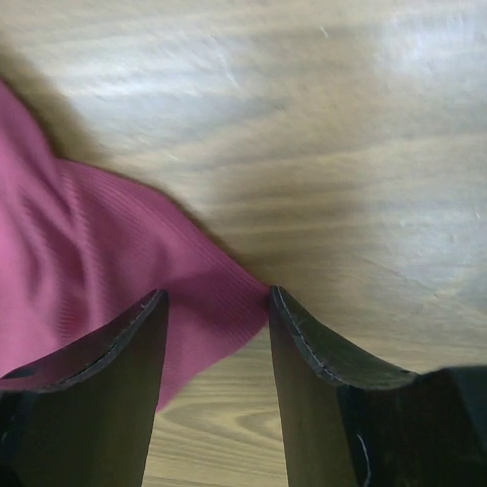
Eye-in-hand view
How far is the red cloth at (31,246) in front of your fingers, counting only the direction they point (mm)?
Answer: Roughly 16 mm ahead of the tips.
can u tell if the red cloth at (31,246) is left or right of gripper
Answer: I'd say left.
